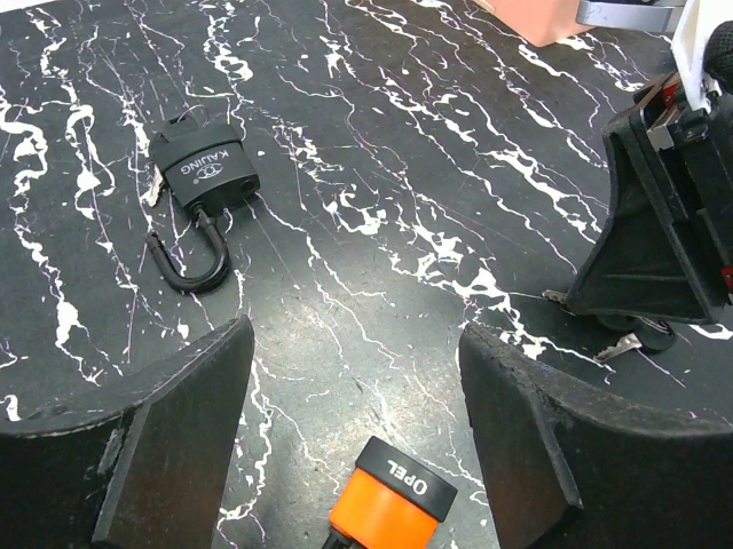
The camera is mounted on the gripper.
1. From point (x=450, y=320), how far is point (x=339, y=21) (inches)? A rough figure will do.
13 inches
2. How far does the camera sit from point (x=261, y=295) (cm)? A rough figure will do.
27 centimeters
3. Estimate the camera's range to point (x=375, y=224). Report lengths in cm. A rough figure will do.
30 centimeters
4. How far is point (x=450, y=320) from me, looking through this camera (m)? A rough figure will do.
0.27 meters
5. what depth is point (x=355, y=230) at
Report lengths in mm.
297 millimeters
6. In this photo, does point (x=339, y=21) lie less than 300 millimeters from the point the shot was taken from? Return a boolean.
false
